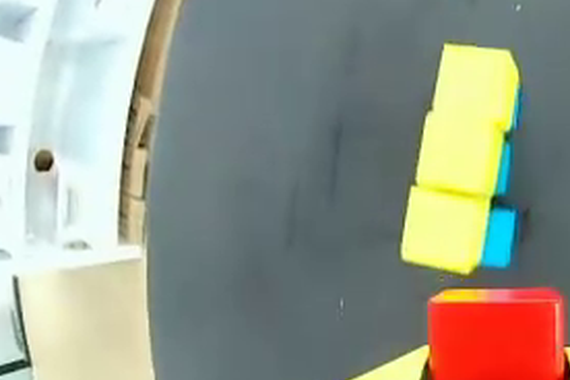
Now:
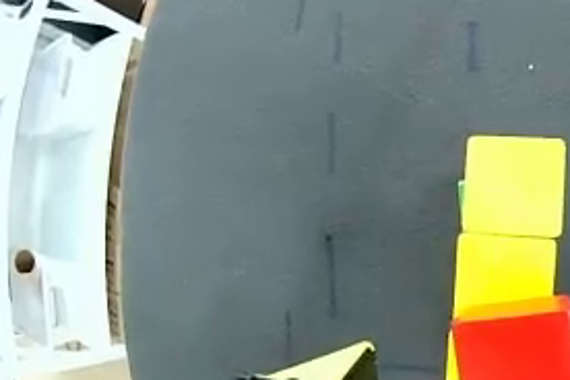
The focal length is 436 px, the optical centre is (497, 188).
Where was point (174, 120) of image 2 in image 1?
[215, 27]
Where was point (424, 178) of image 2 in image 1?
[419, 90]
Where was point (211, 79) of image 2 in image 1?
out of view
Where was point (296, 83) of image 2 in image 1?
[325, 4]
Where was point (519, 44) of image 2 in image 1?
out of view
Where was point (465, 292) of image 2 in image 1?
[425, 163]
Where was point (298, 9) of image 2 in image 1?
out of view
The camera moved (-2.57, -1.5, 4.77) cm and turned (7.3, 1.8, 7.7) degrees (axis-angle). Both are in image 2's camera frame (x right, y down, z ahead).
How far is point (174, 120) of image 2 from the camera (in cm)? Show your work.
Same point in image 1: (215, 27)
Lens distortion: too large to triangulate
Depth by eye ≈ 25.6 cm
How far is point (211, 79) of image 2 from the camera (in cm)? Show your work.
Same point in image 1: out of view, so can't triangulate
Depth by eye ≈ 25.5 cm
